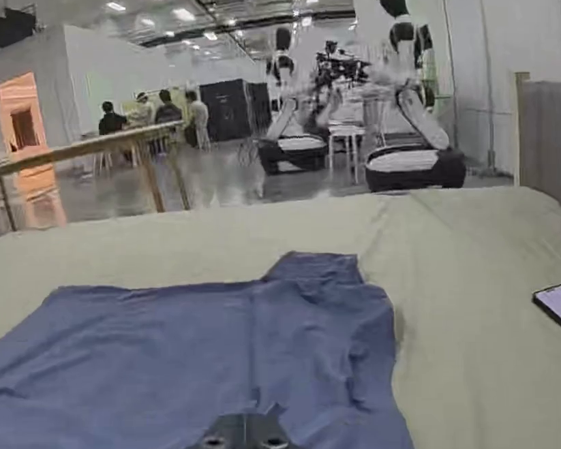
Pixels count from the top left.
depth from camera for the surface at (326, 159)
Options: 8.79 m | 4.26 m

4.26 m

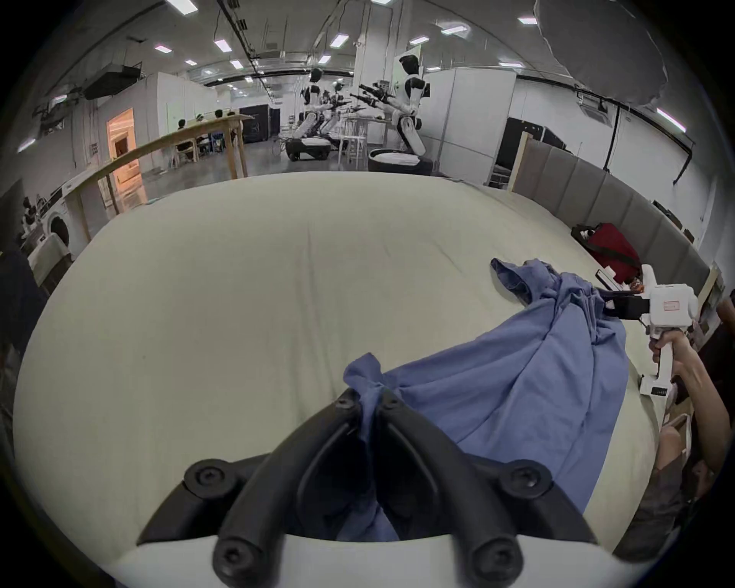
depth from camera for the surface at (466, 237)
Options: 0.21 m | 0.79 m | 0.41 m | 1.55 m

0.41 m

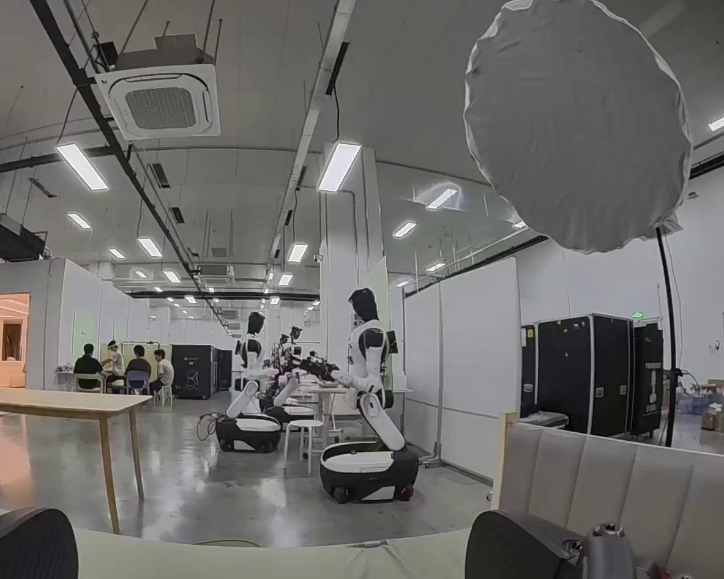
depth from camera for the surface at (473, 319)
Options: 6.51 m | 2.96 m

2.96 m

